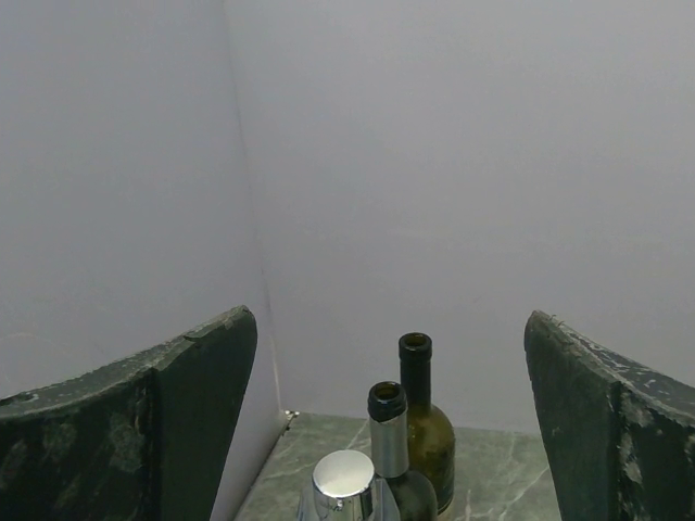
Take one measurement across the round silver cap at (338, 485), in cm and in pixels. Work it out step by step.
Real span ≈ 3.0 cm
Edge pixels: (313, 485), (370, 485)
Span in the image = 370 - 313 = 57 px
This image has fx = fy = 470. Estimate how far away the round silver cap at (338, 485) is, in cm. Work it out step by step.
Depth = focal length * real span / span in the image = 470 * 3.0 / 57 = 24.7 cm
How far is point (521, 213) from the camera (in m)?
0.606
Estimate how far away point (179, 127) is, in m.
0.499
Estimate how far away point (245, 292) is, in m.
0.647
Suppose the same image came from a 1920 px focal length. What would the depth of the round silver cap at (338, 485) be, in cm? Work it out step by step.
Depth = focal length * real span / span in the image = 1920 * 3.0 / 57 = 101.1 cm
